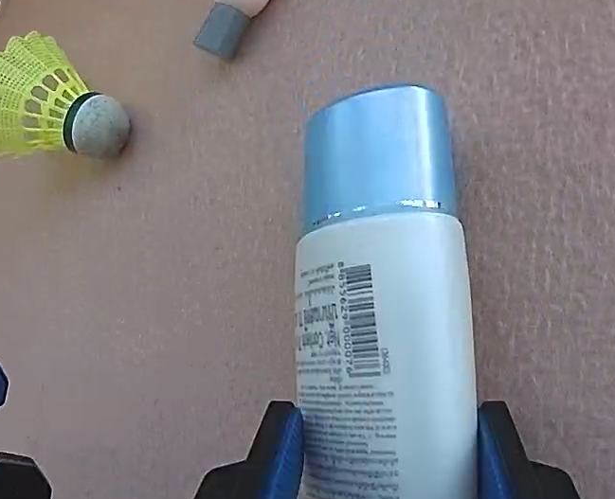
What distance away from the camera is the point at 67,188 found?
0.264 metres

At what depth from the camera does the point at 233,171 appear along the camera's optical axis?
19.0 centimetres

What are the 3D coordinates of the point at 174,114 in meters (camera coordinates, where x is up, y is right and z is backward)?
(0.052, -0.052, -0.219)

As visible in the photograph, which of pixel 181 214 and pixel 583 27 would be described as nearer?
pixel 583 27

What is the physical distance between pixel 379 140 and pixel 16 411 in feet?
0.797

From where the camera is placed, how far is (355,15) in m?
0.171

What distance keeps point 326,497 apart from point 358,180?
0.212 ft

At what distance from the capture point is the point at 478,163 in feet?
0.446

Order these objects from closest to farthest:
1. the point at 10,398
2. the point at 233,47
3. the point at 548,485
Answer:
1. the point at 548,485
2. the point at 233,47
3. the point at 10,398

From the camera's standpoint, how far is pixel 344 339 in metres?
0.112

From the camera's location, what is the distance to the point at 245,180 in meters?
0.185

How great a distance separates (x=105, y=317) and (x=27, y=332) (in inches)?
2.99

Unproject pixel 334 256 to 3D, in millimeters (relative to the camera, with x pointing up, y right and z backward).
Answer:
(-1, 5, -117)

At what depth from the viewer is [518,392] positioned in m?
0.119

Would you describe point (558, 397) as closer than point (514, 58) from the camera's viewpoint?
Yes

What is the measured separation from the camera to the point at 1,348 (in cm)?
28.5

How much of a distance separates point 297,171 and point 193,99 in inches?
2.63

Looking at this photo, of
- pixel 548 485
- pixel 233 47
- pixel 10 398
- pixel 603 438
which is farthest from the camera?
pixel 10 398

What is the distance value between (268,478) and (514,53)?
0.114 metres

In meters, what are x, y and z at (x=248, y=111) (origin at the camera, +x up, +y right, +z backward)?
(0.046, -0.020, -0.192)

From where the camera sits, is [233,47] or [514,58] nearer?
[514,58]

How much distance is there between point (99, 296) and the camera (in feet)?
0.744
